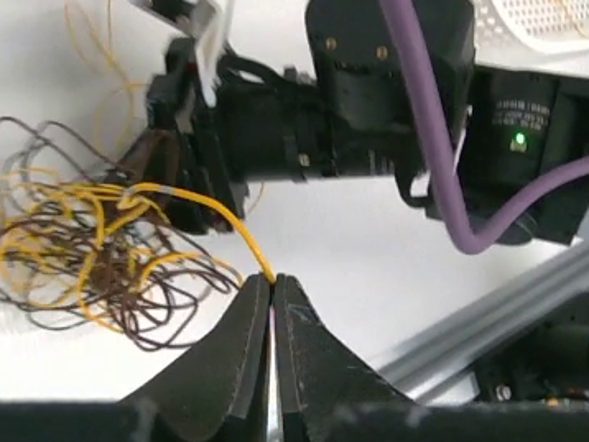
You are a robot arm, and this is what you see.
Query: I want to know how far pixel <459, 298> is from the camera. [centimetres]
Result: 61.2 centimetres
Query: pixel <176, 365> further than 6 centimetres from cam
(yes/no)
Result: Yes
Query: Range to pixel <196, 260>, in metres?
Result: 0.449 metres
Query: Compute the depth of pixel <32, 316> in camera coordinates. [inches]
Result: 15.4 inches
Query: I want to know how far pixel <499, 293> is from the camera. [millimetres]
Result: 646 millimetres
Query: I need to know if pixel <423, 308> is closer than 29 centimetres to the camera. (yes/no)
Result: No
